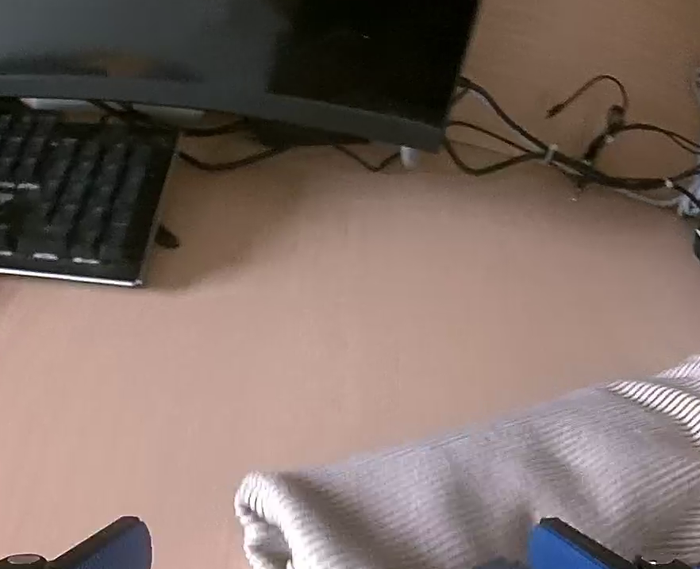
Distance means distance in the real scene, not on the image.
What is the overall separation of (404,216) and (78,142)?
0.838ft

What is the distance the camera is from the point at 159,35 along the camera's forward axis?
34.8 cm

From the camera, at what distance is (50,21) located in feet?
1.102

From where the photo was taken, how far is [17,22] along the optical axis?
0.333 m

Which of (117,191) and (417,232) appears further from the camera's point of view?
(417,232)

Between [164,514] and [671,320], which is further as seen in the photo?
[671,320]

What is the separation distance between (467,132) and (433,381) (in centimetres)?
32.7

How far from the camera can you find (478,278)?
431 millimetres

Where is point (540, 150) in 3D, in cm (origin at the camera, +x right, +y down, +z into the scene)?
(19.3, -14.1, 58.2)

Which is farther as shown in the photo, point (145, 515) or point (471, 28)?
point (471, 28)

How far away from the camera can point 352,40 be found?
0.352m

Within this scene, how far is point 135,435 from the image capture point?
10.94 inches

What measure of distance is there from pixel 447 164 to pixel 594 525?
399 millimetres

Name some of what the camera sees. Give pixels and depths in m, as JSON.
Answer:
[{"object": "counter", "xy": [177, 411], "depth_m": 0.294}]

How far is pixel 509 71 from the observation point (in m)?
0.551

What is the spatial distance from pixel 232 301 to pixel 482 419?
16.6cm

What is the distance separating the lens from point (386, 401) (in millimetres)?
321

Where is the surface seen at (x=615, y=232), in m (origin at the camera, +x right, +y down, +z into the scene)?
(0.261, -0.059, 0.551)
